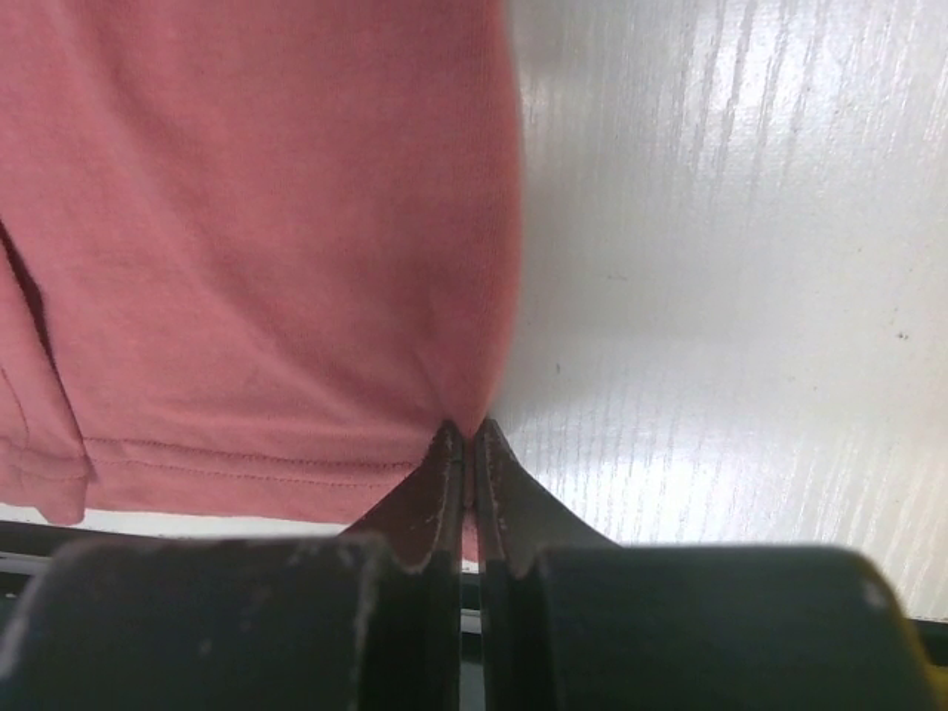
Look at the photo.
Would you say the pink-red cloth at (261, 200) is left or right of the gripper?
1: left
2: right
1: left

How far forward, along the gripper's axis, is the pink-red cloth from the tips of the jaws?
1: 33 mm
2: 16 mm
1: 33 mm

